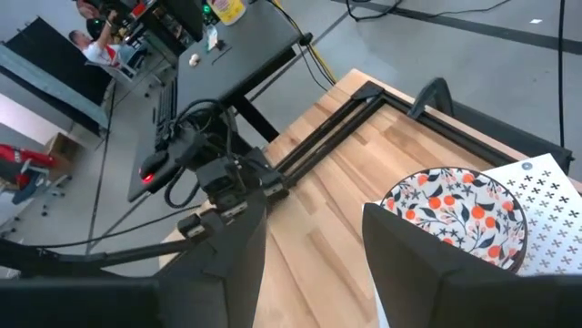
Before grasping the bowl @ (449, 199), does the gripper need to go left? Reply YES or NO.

NO

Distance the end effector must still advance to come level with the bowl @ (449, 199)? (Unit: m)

About 0.17 metres

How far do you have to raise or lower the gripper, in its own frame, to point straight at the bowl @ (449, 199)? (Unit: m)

Down 0.08 metres

